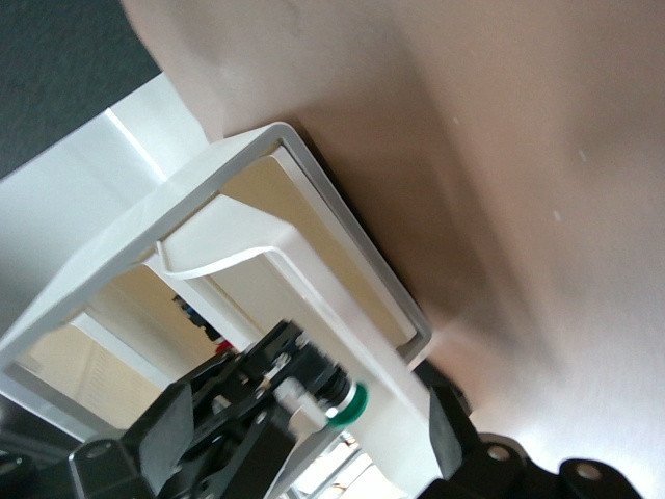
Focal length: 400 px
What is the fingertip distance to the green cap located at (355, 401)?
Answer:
5.8 cm.
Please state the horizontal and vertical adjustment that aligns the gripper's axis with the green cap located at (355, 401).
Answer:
Right by 2.1 cm, down by 2.1 cm.
